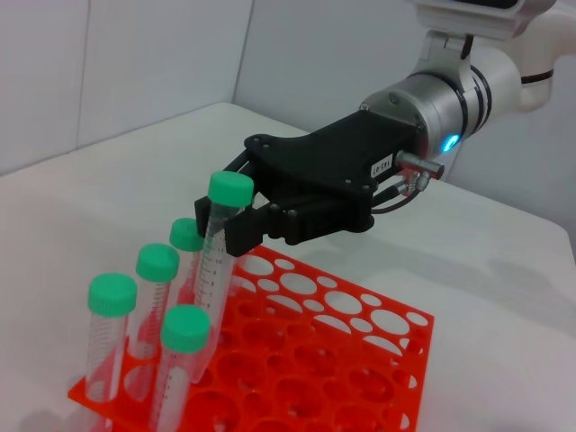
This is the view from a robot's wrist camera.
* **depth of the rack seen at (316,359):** 34.7 cm
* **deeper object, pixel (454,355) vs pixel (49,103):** Pixel (49,103)
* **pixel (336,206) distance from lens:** 28.1 cm
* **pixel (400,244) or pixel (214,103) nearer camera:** Pixel (400,244)
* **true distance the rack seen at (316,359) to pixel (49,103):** 38.6 cm
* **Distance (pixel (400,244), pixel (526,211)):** 33.4 cm
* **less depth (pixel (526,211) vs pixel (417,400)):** Pixel (417,400)
